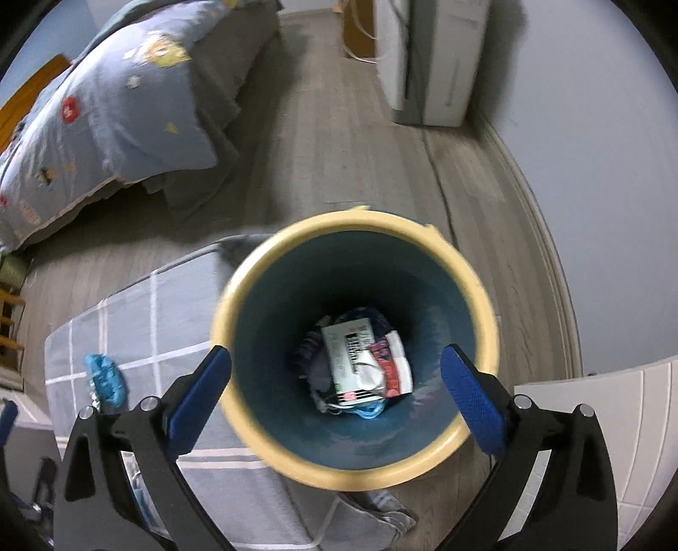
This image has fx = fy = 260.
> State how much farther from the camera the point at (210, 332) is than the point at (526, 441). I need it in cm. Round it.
21 cm
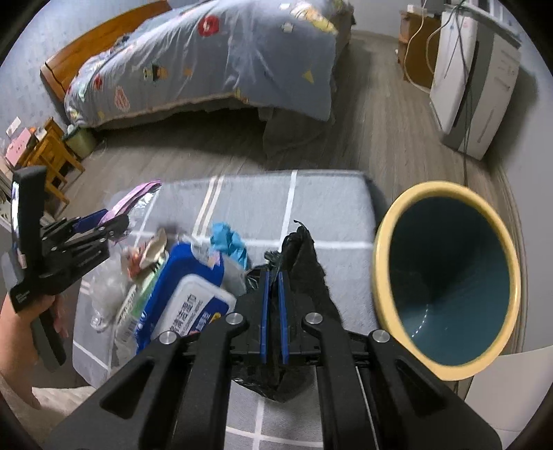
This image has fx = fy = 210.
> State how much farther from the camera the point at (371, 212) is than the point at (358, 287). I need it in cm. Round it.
5 cm
